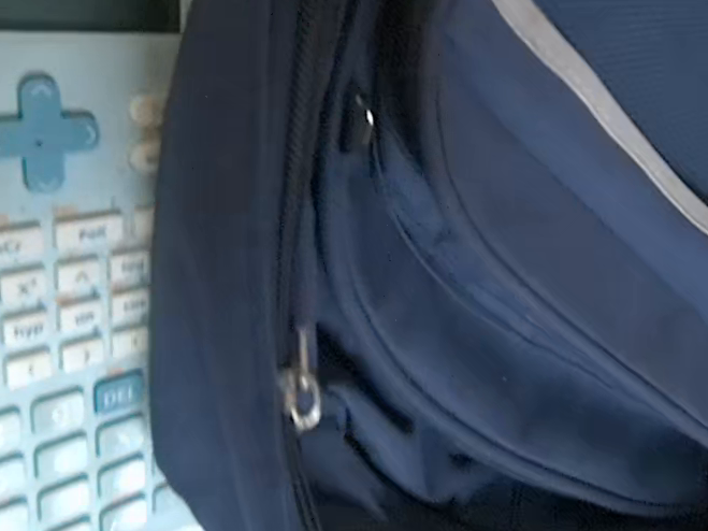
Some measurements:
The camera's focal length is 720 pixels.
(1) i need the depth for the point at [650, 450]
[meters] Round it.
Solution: 0.26 meters, roughly.
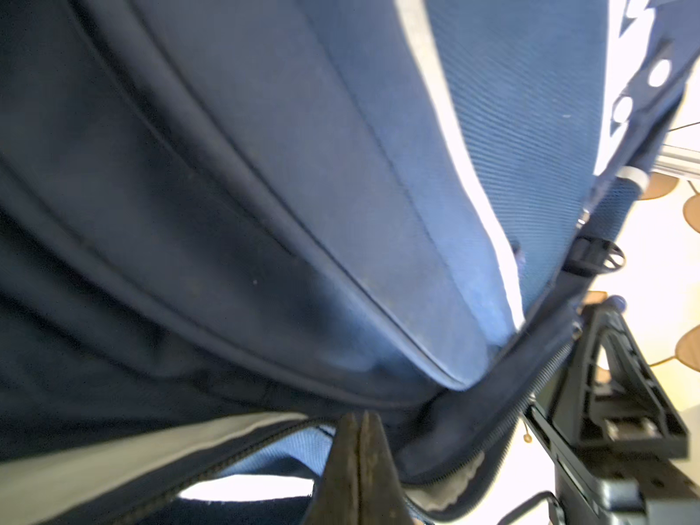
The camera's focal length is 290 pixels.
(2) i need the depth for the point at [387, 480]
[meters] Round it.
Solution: 0.07 meters, roughly.
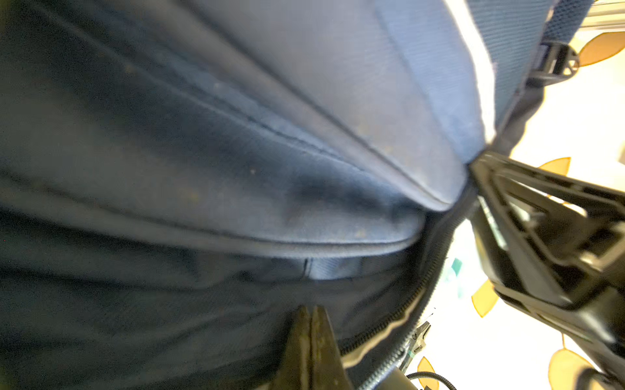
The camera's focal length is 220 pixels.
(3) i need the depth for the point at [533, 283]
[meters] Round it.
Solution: 0.13 meters, roughly.
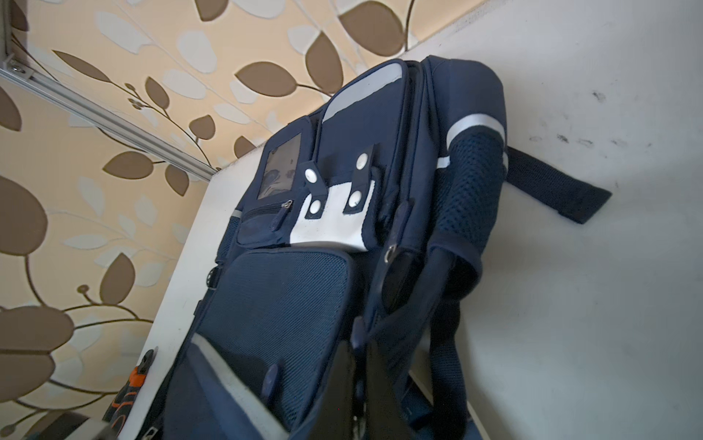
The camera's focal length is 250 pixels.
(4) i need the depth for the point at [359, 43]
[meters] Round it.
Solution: 0.39 meters, roughly.
